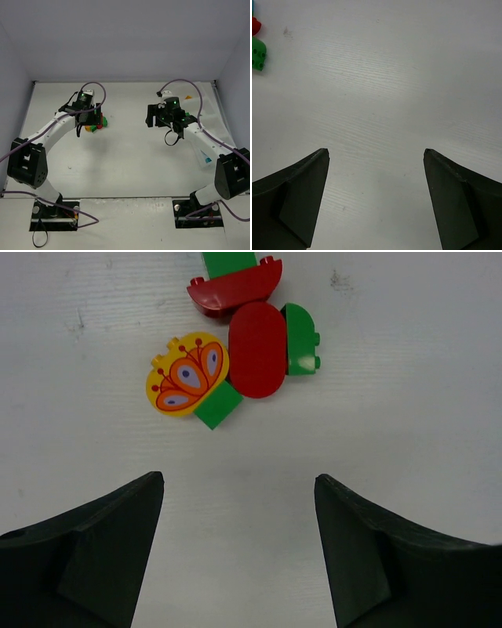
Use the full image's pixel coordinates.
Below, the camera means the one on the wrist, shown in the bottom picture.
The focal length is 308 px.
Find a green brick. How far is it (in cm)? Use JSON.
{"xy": [300, 339], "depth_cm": 20.3}
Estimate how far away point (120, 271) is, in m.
0.212
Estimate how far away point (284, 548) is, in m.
0.275
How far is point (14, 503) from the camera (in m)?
0.244
